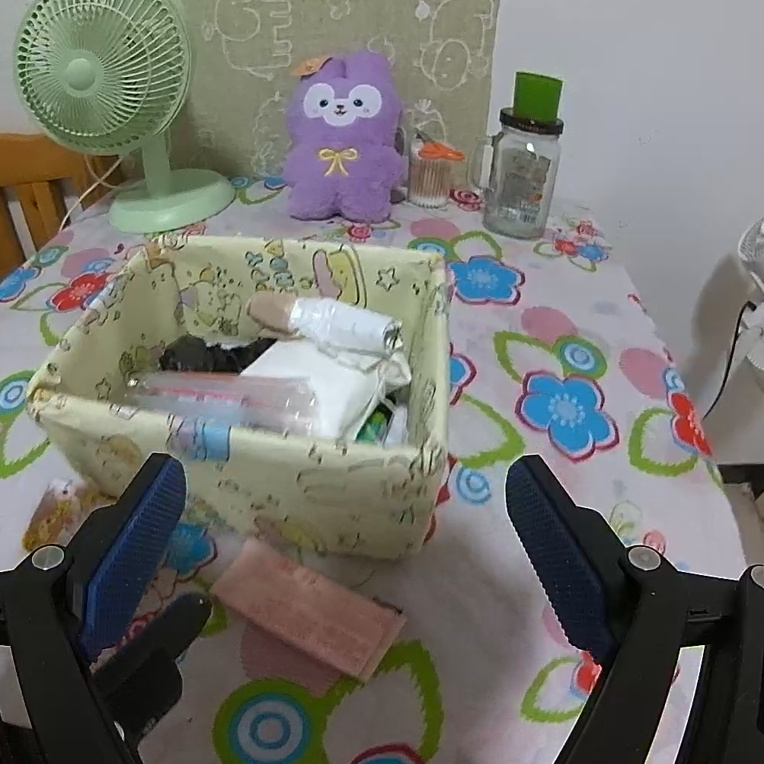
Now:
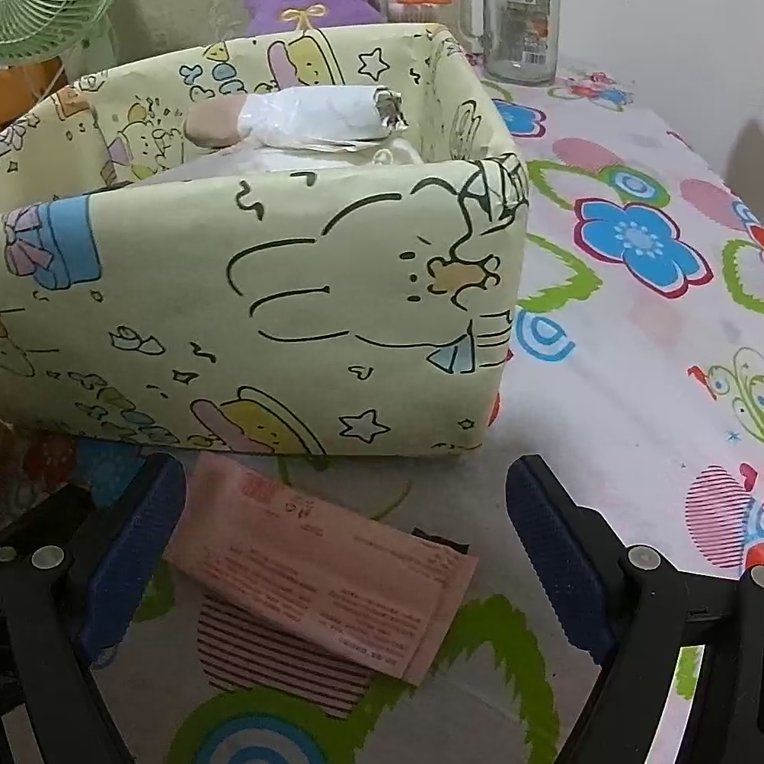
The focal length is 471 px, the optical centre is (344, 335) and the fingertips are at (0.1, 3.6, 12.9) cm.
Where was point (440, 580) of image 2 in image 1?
[383, 626]
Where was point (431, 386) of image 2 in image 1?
[390, 527]
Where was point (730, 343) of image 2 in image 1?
[614, 497]
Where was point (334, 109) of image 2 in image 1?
[356, 334]
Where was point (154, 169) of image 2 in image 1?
[214, 317]
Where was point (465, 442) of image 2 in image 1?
[407, 553]
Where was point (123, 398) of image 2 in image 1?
[211, 508]
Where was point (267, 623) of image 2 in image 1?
[284, 640]
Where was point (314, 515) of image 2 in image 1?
[318, 583]
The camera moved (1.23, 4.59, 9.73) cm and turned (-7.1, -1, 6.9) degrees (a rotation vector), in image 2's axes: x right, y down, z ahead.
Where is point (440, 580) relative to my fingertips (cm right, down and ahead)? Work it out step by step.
Same point in image 1: (383, 626)
Lens distortion: too large to triangulate
Depth by eye ≈ 11.0 cm
Right of the camera ≈ 2.5 cm
Down from the camera ≈ 6.4 cm
From the fingertips = (right, down, depth) - fingertips = (2.5, 6.4, 11.0) - (0.1, 3.6, 12.9) = (2.4, 2.8, -1.9) cm
Is that point where the fingertips would close? no
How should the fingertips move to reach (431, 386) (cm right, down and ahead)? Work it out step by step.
Same point in image 1: (390, 527)
Lens distortion: too large to triangulate
Depth by eye ≈ 11.0 cm
Right of the camera = (x - centre x) × depth / focal length = (431 - 344) × 11.0 / 471 = 2.0 cm
Down from the camera = (y - centre y) × depth / focal length = (386 - 335) × 11.0 / 471 = 1.2 cm
From the fingertips = (right, down, depth) - fingertips = (2.0, 1.2, 11.0) - (0.1, 3.6, 12.9) = (1.9, -2.4, -1.9) cm
Is that point where the fingertips would close? no
